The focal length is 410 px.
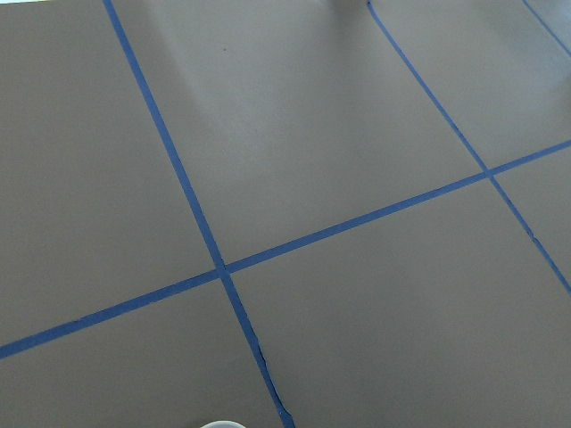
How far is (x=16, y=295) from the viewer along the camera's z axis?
0.35m

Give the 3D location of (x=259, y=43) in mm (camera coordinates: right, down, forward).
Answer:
(-37, -238, 571)

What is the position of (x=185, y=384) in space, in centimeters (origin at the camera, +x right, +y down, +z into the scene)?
(-8.6, 14.5, 35.6)

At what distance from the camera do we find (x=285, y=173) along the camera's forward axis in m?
0.48

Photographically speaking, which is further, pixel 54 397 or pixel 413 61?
pixel 413 61

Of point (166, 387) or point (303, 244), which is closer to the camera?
point (166, 387)

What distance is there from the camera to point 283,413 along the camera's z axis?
367 mm

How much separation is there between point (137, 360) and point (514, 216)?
491mm

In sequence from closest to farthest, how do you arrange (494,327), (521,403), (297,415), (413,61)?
1. (297,415)
2. (521,403)
3. (494,327)
4. (413,61)

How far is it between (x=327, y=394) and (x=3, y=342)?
279mm

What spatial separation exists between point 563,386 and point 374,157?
33.7 cm

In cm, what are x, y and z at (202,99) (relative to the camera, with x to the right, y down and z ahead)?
(-10.1, -14.1, 50.0)

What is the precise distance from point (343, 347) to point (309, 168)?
8.18 inches

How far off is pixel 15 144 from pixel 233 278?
254 mm

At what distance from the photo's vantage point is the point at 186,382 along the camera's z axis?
356 mm

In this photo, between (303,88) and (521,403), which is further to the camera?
(303,88)

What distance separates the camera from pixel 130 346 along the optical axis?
357 mm

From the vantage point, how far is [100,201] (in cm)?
40.8

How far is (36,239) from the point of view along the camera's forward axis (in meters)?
0.38

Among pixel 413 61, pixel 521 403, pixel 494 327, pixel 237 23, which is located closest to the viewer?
pixel 521 403

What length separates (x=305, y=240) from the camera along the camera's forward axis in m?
0.45

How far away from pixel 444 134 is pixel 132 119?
1.368ft

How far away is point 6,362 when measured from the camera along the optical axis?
1.075 ft
